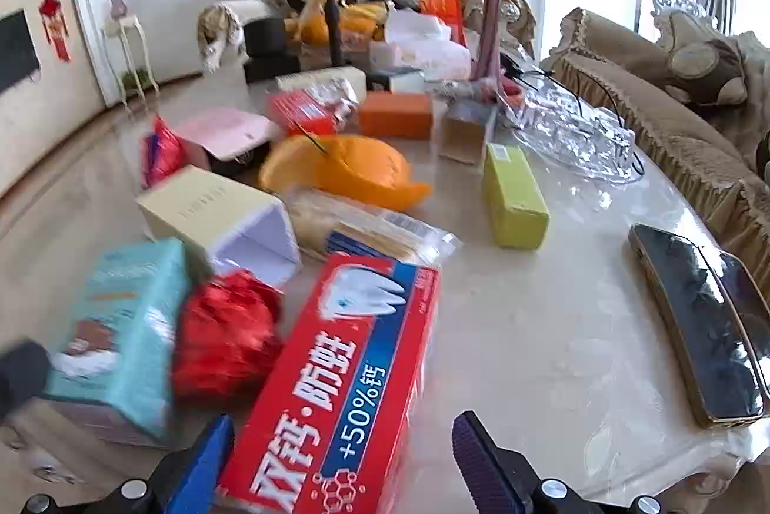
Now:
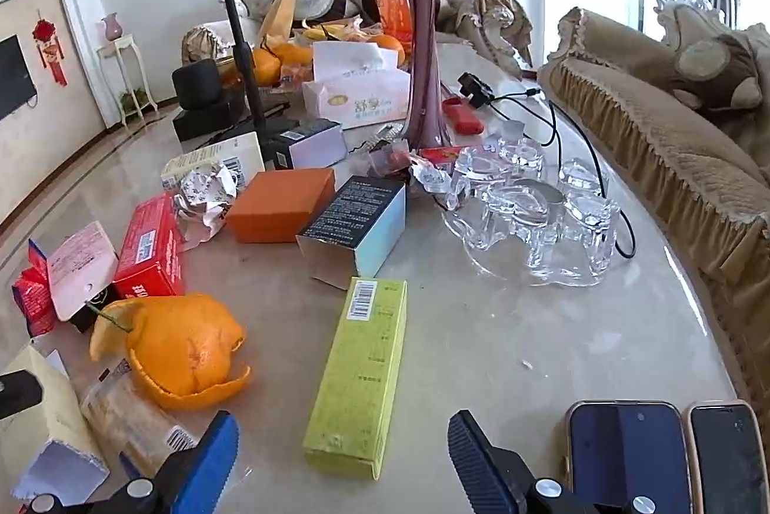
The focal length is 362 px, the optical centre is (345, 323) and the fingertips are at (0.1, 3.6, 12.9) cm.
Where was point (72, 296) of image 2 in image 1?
[230, 143]
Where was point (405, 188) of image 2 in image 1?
[495, 107]
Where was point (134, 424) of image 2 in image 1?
[341, 212]
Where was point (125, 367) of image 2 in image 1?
[305, 187]
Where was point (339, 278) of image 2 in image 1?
[466, 153]
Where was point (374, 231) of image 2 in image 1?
[489, 123]
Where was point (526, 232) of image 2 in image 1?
[573, 145]
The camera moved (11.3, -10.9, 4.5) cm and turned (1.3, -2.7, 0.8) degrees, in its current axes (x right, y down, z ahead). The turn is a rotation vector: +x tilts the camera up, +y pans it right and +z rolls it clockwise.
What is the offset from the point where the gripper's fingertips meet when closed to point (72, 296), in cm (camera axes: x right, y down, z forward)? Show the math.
In image 1: (230, 143)
Lens distortion: too large to triangulate
Depth by eye ~ 19.9 cm
Right of the camera ~ -19.0 cm
Down from the camera ~ -1.9 cm
From the fingertips = (right, down, depth) - fingertips = (-19.0, -1.9, 19.9) - (0.1, 3.6, 12.9) = (-19.1, -5.5, 7.0) cm
Between the fingers? no
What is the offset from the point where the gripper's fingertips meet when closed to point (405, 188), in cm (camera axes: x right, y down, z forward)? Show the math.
In image 1: (495, 107)
Lens distortion: too large to triangulate
Depth by eye ~ 23.5 cm
Right of the camera ~ 4.1 cm
Down from the camera ~ -9.3 cm
From the fingertips = (right, down, depth) - fingertips = (4.1, -9.3, 23.5) - (0.1, 3.6, 12.9) = (4.0, -12.9, 10.6) cm
Between the fingers? no
